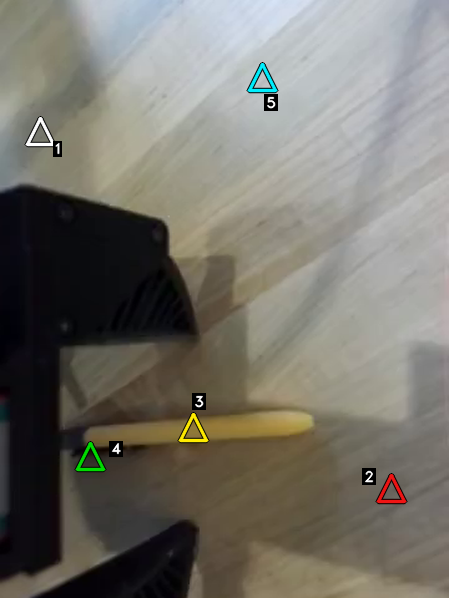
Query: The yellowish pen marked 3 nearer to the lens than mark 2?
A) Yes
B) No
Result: B
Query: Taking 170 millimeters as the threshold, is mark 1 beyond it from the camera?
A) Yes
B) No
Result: A
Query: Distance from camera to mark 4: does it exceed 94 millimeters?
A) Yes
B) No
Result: A
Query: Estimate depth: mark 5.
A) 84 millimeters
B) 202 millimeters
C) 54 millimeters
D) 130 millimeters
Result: B
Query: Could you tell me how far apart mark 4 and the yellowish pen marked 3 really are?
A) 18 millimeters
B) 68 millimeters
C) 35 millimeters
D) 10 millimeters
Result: B
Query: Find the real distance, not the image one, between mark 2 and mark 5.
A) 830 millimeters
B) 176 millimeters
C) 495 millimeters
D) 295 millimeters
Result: B
